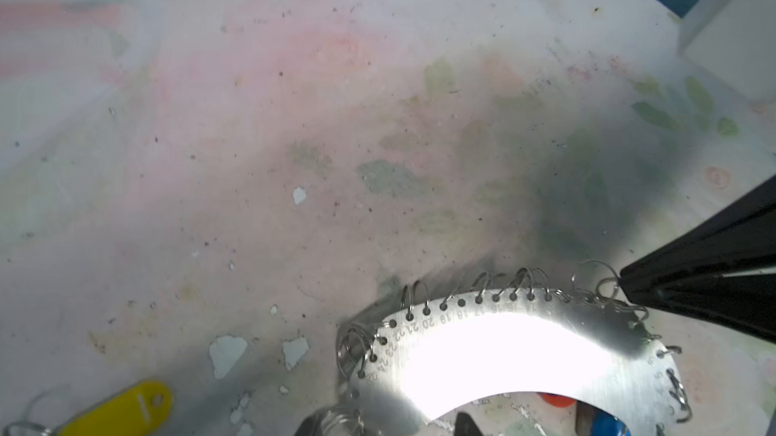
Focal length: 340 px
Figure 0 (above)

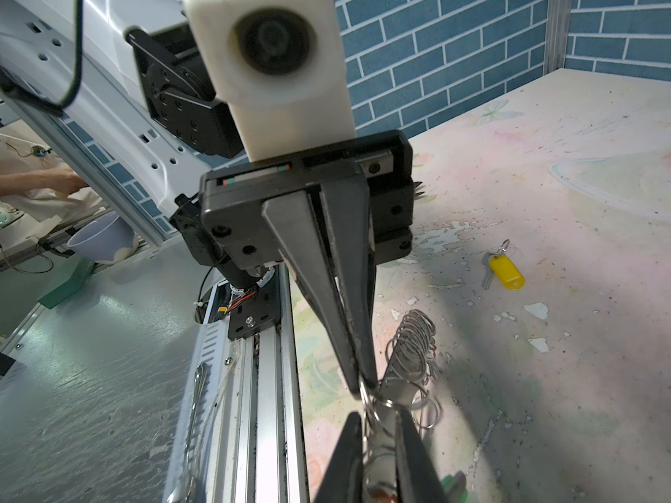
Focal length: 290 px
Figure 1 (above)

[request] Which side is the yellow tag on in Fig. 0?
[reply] left
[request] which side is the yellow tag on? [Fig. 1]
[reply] right
